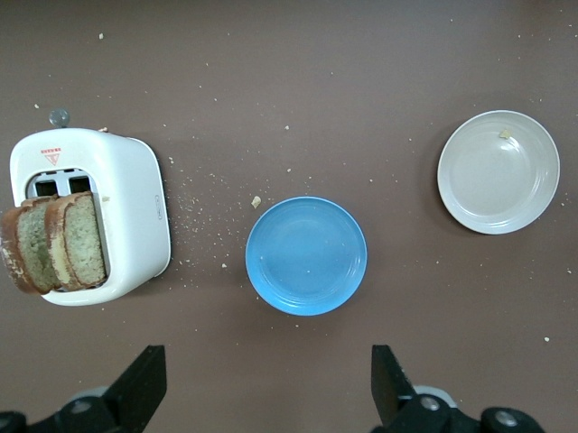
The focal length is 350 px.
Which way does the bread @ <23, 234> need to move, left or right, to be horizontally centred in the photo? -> right
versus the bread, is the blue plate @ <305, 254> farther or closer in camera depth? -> farther
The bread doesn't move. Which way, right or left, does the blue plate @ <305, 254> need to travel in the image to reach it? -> left
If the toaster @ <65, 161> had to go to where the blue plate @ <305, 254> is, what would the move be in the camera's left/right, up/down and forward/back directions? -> right 29.5 cm, then down 12.8 cm, then forward 17.1 cm
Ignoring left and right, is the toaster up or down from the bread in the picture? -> up
